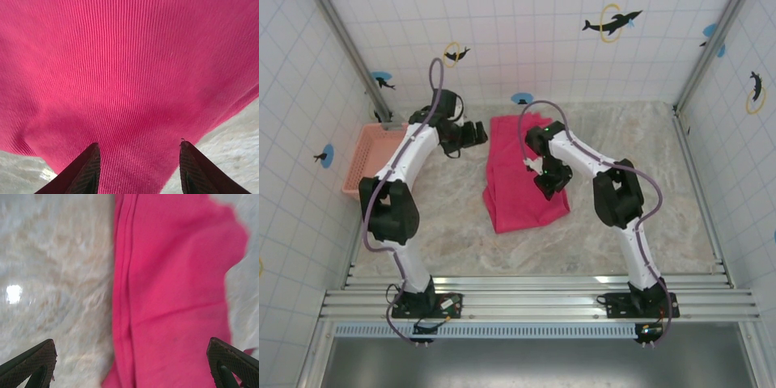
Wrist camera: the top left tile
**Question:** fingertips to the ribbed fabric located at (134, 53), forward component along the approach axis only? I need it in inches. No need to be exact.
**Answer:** About 1 in along the axis.

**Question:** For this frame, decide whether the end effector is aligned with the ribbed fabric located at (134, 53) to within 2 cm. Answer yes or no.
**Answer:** no

